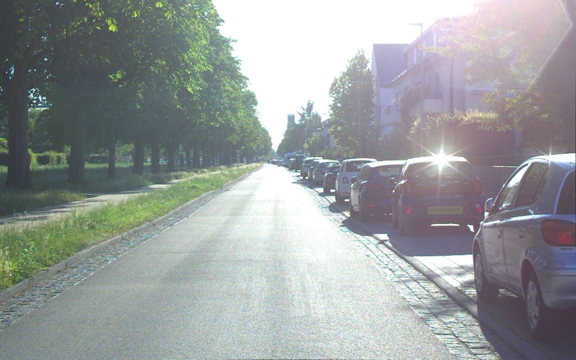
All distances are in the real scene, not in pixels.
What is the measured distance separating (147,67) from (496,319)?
3633cm

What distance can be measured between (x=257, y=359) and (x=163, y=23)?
33.8 metres

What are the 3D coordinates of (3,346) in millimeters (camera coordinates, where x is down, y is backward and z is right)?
(1362, -8286, -2276)

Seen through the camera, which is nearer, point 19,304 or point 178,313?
point 178,313

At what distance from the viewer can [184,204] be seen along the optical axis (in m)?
30.9

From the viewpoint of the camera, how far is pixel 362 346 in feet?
27.0

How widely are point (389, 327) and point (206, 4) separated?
3599cm

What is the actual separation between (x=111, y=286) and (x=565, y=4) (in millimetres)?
16232

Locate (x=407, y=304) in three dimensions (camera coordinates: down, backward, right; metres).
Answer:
(1.31, -10.56, 1.25)

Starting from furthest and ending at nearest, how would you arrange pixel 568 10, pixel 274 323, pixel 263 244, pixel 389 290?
pixel 568 10
pixel 263 244
pixel 389 290
pixel 274 323

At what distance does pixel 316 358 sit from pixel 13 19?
28475 millimetres

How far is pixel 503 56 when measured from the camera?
23474mm

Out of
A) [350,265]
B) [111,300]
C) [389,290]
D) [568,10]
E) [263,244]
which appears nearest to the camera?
[111,300]

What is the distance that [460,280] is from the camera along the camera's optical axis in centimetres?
1223

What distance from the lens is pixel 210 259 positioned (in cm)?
1464

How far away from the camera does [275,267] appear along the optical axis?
13650 millimetres

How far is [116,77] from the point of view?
1885 inches

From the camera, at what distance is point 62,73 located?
43735mm

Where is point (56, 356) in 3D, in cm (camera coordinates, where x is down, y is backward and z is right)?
(135, -776, -173)

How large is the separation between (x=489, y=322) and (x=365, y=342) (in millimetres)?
1645

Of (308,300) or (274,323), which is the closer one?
(274,323)

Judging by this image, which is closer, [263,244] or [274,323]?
[274,323]

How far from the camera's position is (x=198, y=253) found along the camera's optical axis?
1567cm
